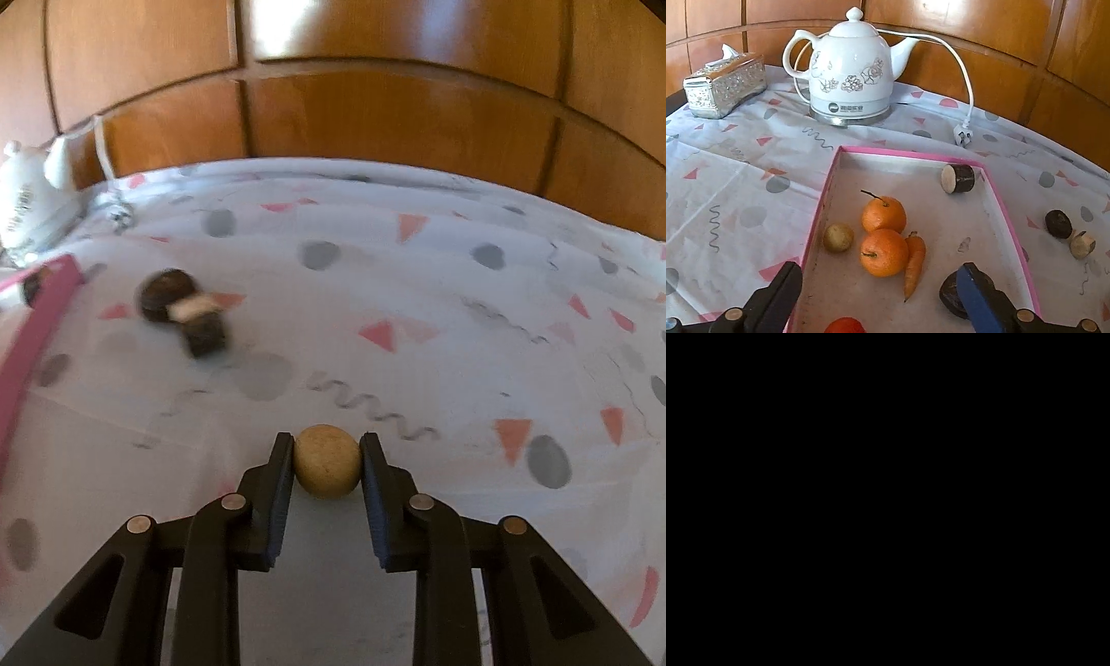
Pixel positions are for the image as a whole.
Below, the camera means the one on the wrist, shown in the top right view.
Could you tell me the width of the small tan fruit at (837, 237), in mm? 27 mm wide.
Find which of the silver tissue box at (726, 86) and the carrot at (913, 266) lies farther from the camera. The silver tissue box is deeper.
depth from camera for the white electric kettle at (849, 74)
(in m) About 0.330 m from the camera.
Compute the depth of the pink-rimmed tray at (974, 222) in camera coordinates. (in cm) Around 25.2 cm.
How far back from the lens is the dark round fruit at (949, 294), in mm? Roughly 170 mm.
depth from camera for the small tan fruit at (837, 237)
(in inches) Estimated at 7.8 in.
